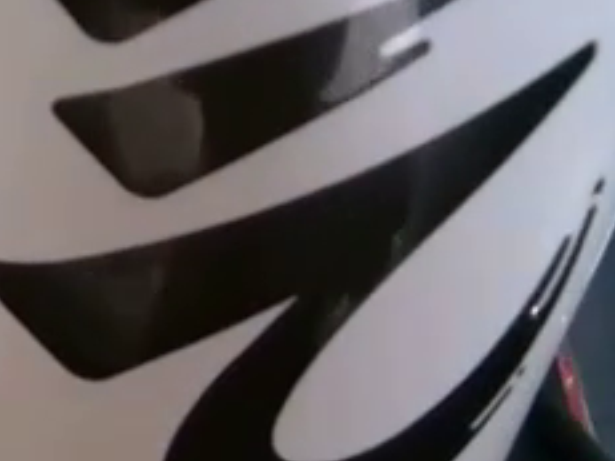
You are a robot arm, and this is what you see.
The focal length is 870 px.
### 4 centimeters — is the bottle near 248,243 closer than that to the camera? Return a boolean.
False

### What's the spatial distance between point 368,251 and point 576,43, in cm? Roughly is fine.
Just about 2 centimeters.

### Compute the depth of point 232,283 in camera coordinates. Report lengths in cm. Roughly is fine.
6 centimeters from the camera.

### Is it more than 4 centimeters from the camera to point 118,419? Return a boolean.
True

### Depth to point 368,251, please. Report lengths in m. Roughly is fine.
That's 0.06 meters.

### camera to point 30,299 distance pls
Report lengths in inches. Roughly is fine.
That's 2 inches.

